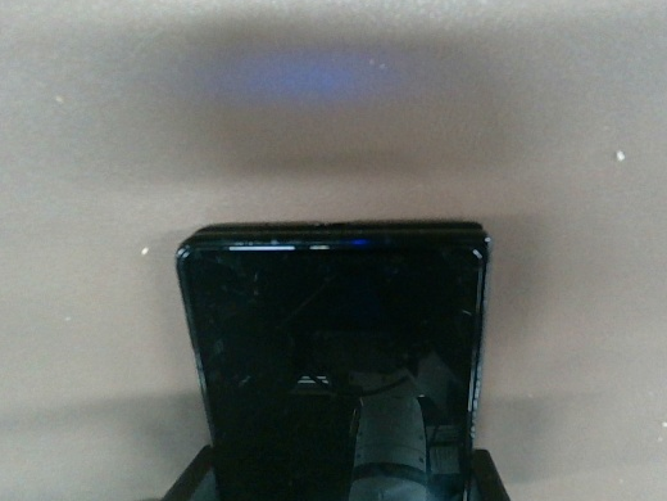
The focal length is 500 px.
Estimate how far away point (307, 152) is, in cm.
11.0
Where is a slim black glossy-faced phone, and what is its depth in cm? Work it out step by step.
Position in the image: (337, 330)
Endpoints: (207, 407), (475, 407)
Size in pixels = 475 − 207 = 268 px
Actual size ≈ 6.6 cm
Distance from the camera = focal length × actual size / size in pixels = 500 × 6.6 / 268 = 12.3 cm
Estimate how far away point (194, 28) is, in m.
0.098
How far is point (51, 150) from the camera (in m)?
0.107
